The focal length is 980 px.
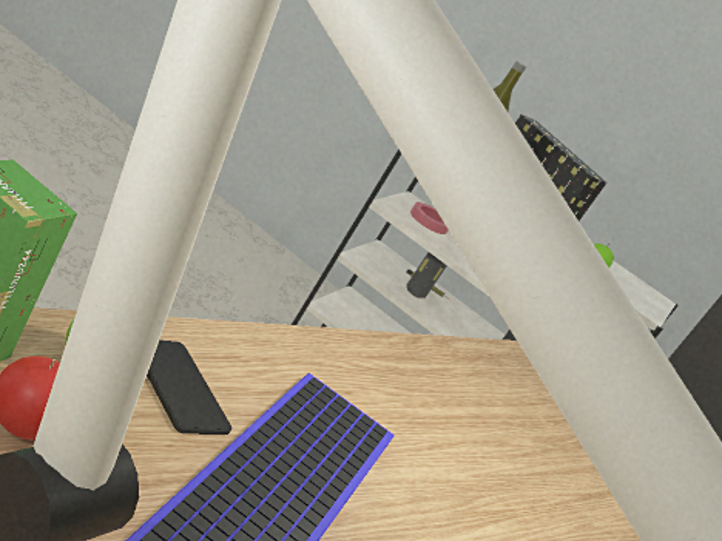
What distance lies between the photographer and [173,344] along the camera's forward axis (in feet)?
3.63

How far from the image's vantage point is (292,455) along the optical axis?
1037mm

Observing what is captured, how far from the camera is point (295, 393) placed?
1.15 m

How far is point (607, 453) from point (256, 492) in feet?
1.85

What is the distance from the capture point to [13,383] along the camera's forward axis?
2.722 ft

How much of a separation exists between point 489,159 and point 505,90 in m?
2.00

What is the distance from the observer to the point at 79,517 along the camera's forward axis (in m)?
0.61

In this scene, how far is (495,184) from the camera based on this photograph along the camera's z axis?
457mm

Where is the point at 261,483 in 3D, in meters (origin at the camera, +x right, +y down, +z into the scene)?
(-0.099, 0.211, 0.966)

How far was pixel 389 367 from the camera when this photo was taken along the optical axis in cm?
136.6

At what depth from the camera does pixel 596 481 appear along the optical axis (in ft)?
4.62

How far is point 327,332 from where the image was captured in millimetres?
1357

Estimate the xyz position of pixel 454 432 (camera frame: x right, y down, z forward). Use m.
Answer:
(0.123, 0.214, 1.308)

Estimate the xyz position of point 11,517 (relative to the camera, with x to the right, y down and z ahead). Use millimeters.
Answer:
(-223, 158, 611)
